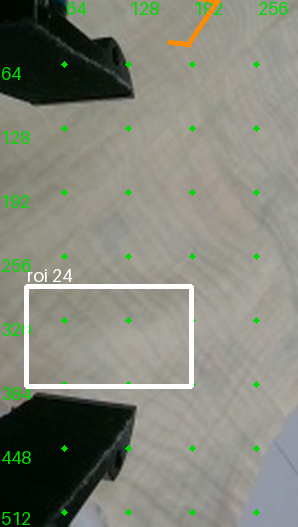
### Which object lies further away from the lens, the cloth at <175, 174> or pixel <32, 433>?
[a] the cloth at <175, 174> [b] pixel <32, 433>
a

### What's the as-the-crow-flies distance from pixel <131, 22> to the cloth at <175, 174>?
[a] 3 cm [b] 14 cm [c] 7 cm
c

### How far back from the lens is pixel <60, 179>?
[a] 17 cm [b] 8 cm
a

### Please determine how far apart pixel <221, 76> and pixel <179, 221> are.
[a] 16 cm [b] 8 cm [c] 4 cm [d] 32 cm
b

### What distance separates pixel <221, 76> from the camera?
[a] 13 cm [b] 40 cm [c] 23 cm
c

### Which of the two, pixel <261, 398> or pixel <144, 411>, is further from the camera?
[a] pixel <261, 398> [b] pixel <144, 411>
a

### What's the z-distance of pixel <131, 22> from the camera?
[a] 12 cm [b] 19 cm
b

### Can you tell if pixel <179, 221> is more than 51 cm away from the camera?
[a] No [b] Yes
a

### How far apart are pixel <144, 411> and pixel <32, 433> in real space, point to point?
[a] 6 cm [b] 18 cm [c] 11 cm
c

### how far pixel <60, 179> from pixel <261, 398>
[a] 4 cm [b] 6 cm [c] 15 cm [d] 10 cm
c

